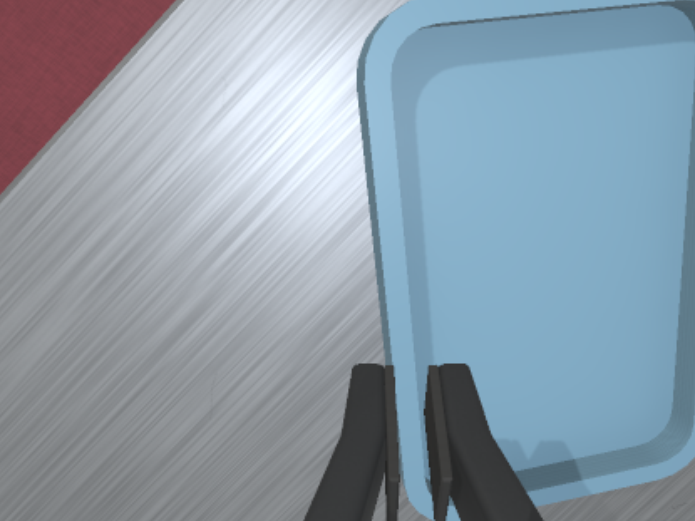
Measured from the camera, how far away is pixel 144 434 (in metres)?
0.207

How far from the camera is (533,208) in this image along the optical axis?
20.0cm

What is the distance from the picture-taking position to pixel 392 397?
0.120 meters

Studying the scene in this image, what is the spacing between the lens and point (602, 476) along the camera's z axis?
0.731 feet

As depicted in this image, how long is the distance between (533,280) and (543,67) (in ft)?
0.245

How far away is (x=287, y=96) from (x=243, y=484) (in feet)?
0.474

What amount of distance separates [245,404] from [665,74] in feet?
0.619

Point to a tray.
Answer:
(556, 218)

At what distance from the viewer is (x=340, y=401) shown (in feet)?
0.704

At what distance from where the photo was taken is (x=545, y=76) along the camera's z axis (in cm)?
18.7

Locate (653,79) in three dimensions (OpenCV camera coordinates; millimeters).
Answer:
(106, -62, 193)

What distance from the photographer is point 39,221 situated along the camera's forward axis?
18.1 cm

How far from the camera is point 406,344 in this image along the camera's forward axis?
0.637ft

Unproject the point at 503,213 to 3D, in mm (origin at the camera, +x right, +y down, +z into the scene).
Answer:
(55, -17, 199)
